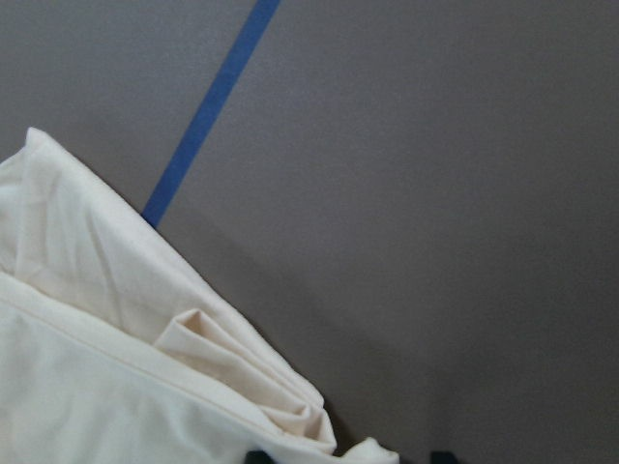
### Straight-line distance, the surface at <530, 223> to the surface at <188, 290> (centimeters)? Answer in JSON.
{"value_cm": 13.2}

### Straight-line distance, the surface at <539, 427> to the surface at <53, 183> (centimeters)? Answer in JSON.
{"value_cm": 21.3}

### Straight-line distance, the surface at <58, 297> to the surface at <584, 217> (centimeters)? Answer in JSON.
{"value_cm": 20.5}

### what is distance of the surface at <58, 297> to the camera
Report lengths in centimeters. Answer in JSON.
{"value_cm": 18.8}

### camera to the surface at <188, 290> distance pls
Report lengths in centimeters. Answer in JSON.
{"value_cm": 18.2}

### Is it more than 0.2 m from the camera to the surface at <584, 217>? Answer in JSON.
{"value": false}

